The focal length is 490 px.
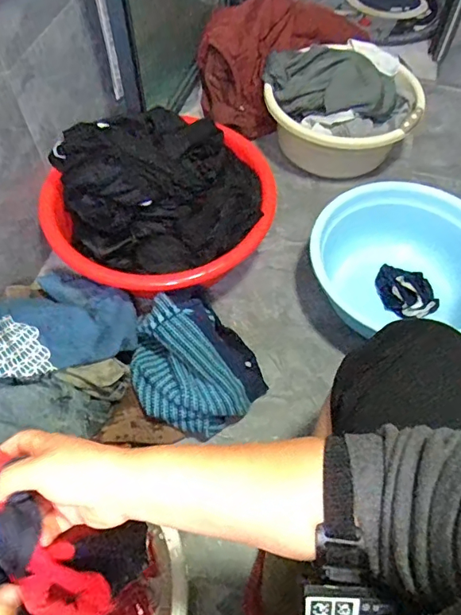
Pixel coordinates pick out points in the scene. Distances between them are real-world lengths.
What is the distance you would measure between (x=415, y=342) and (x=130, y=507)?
378mm

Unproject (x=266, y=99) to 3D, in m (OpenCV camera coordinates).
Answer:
(0.088, -0.509, 1.195)

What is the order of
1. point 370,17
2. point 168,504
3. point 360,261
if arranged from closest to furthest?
point 168,504
point 360,261
point 370,17

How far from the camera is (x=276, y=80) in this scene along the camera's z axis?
1.20m

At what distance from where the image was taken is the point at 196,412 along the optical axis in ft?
2.69

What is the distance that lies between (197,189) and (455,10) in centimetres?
103.0

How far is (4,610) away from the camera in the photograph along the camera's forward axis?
36.3 cm

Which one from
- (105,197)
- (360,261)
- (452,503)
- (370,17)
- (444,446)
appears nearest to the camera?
(452,503)

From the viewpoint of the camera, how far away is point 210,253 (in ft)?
3.03

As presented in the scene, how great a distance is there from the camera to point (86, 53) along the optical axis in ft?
3.60

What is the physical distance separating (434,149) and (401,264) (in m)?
0.46

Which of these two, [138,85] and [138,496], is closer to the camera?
[138,496]

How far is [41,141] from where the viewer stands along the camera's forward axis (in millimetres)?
992

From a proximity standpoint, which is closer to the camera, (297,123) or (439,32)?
(297,123)

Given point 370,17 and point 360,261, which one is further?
point 370,17

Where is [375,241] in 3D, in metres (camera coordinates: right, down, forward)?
(0.316, -0.143, 1.062)

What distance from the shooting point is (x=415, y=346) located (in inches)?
22.61

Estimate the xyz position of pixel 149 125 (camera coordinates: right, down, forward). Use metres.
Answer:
(-0.166, -0.375, 1.003)

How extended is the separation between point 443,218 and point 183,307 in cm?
57.6

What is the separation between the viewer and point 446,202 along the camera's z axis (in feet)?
3.33

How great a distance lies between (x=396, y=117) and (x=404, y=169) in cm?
17.0

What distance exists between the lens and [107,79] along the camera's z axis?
46.73 inches

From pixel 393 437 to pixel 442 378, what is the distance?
25.2 cm
